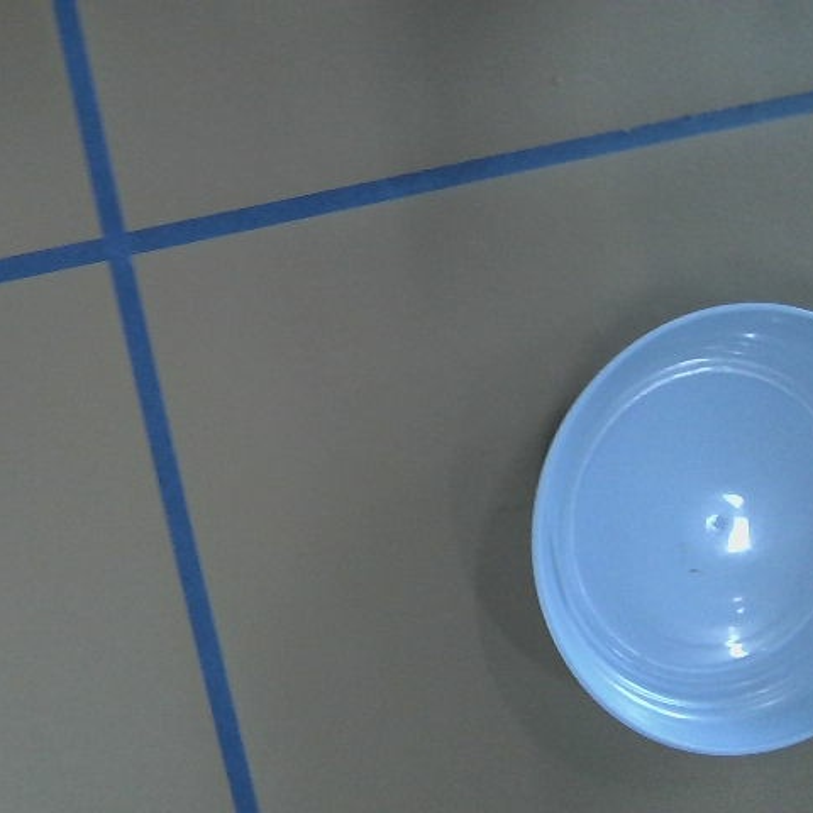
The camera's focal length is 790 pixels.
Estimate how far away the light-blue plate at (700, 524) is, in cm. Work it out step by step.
Physical size: about 18.6 cm
Edges: (684, 315), (684, 749)
Apparent size = 749 - 315 = 434 px
Distance from the camera = focal length * physical size / apparent size = 790 * 18.6 / 434 = 33.9 cm
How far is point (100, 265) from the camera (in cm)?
33.0
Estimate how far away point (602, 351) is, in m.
0.36
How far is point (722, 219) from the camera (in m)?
0.36
